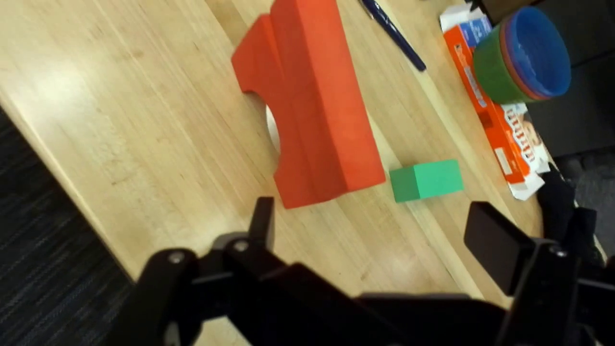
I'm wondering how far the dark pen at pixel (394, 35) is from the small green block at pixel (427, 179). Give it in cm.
19.3 centimeters
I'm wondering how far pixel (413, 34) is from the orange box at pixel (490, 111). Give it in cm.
15.2 centimeters
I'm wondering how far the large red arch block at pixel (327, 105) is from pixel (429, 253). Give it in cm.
26.3 centimeters
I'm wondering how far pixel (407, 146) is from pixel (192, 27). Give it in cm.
27.1 centimeters
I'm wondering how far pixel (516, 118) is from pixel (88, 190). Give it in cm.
53.4 centimeters
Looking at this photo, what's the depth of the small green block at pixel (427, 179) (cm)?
38.3 centimeters
